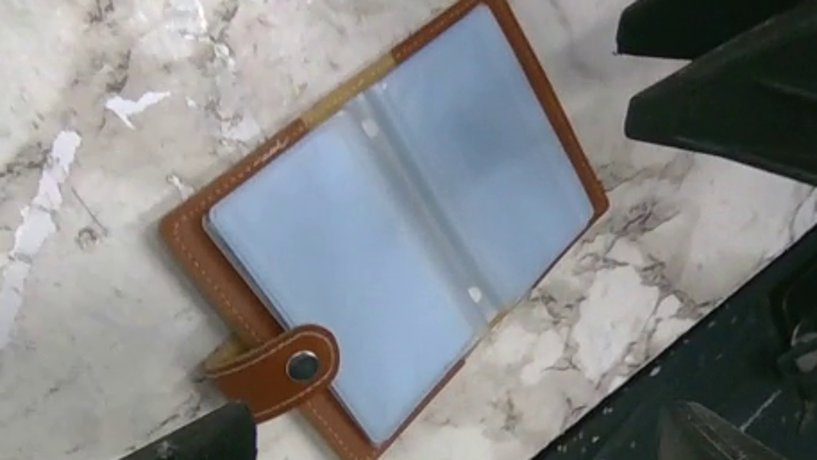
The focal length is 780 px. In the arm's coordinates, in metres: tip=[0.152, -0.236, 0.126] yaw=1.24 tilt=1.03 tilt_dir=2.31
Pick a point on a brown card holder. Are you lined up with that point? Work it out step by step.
Brown card holder: pixel (272, 374)
Going straight down, the gripper lands at: (265, 380)
Gap right in the image ~ 0.003 m
Gap up in the image ~ 0.002 m
Image right, in the arm's axes = (cos(yaw), sin(yaw)) = (cos(1.24), sin(1.24)) = (0.325, 0.946)
Image up, in the arm's axes = (-sin(yaw), cos(yaw)) = (-0.946, 0.325)
Move = gap right * image right + gap up * image up = 0.003 * (0.325, 0.946) + 0.002 * (-0.946, 0.325) = (-0.001, 0.003) m
New position = tip + move = (0.152, -0.236) + (-0.001, 0.003) = (0.151, -0.233) m
Length of the move = sqrt((-0.001)**2 + 0.003**2) = 0.003 m
Lined up (within 0.02 m)? 0.003 < 0.02, so yes
